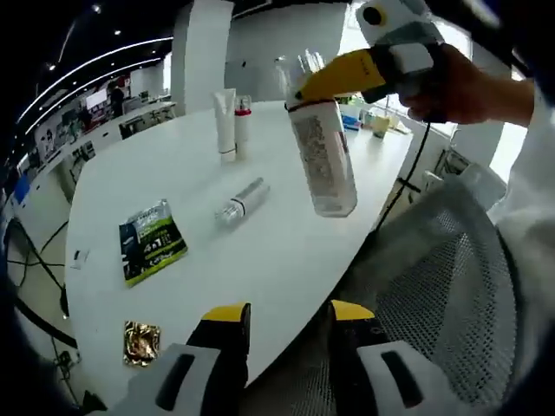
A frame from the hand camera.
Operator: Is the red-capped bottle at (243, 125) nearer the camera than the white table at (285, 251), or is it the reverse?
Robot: The white table
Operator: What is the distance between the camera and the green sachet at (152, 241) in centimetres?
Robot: 23.0 centimetres
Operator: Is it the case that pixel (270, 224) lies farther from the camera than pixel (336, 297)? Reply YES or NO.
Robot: YES
